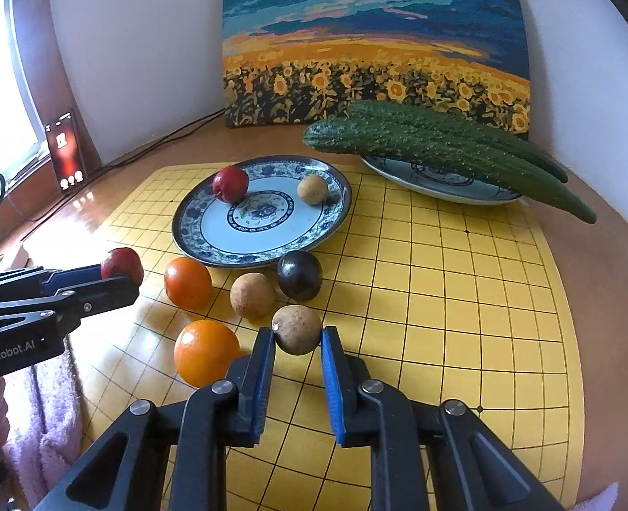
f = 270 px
Let me know the depth of the brown longan at 297,329. Use inches. 4.5 inches
Tell me if the point at 341,456 is nearer to the camera than 2.6 inches. Reply YES or NO. NO
Seen from the camera, which is farther off, the point at 207,286 or the point at 338,492? The point at 207,286
I wonder if the point at 207,220 is further away from the camera than the point at 402,164. Reply YES or NO. NO
The point at 345,162 and the point at 425,307: which one is nearer to the camera? The point at 425,307
